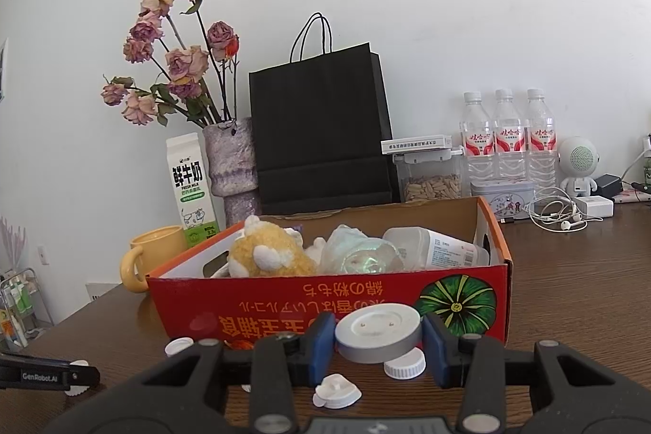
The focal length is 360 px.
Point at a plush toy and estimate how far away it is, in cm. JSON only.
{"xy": [268, 250], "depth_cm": 25.9}
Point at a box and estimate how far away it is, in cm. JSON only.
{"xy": [239, 310], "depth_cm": 27.1}
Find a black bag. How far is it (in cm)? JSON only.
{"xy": [321, 125], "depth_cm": 59.7}
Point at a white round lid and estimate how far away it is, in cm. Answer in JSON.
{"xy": [377, 334], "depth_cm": 12.3}
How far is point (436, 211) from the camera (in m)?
0.444
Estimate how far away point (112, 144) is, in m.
0.817
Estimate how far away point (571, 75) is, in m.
0.584
